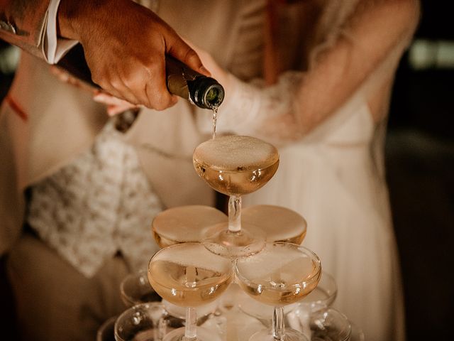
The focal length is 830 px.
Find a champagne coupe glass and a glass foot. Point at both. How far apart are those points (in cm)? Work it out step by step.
Champagne coupe glass: pixel (235, 182), depth: about 87.5 cm
Glass foot: pixel (234, 240), depth: about 92.1 cm
Difference across the image: about 6.5 cm
Depth difference = 92.1 - 87.5 = 4.6 cm
Distance = sqrt(difference across the image^2 + depth difference^2) = sqrt(6.5^2 + 4.6^2) = 8.0 cm
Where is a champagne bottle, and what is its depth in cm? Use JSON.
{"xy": [174, 79], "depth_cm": 94.6}
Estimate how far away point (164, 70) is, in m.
0.959
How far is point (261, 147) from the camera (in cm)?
90.8
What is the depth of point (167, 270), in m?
0.874
